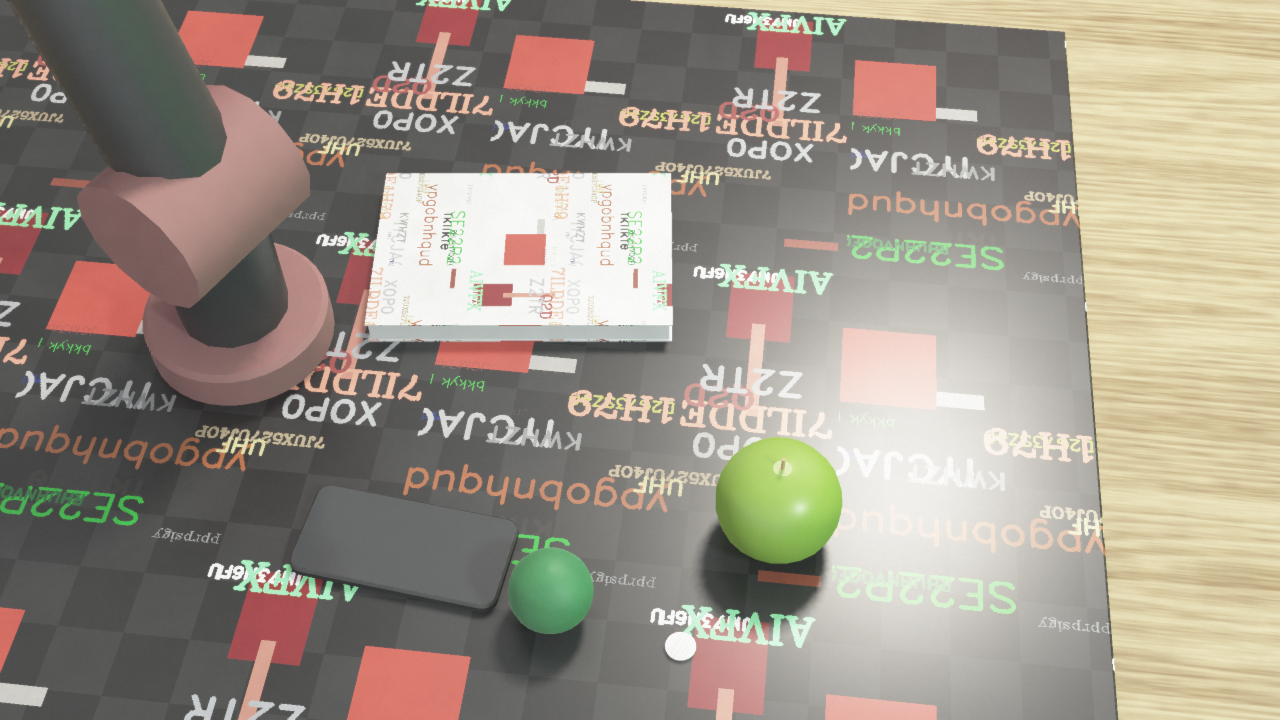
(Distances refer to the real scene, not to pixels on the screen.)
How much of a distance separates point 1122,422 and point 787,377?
862mm

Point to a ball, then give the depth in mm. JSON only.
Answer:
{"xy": [550, 590], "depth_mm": 939}

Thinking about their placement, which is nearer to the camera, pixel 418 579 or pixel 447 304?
pixel 418 579

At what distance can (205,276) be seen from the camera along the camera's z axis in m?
0.969

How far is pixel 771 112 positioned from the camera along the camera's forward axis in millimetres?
1266

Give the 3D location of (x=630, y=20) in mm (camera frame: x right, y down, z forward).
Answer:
(-8, -298, 1337)

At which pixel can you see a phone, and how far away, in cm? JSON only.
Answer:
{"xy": [405, 548], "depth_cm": 100.7}

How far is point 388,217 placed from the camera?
3.843ft

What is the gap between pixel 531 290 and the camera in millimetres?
1126

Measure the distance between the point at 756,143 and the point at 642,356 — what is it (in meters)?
0.237

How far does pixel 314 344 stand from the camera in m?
1.088

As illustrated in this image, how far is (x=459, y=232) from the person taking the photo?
45.73 inches

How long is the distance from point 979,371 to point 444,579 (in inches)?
16.21

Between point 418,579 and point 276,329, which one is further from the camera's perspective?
point 276,329

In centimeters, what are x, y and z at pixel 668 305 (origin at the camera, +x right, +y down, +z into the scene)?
(2.1, -4.0, 111.7)

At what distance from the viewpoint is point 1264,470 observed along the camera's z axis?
1778mm

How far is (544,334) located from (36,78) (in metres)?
0.526

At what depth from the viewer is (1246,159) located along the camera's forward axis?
2.084m

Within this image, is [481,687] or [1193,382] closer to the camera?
[481,687]
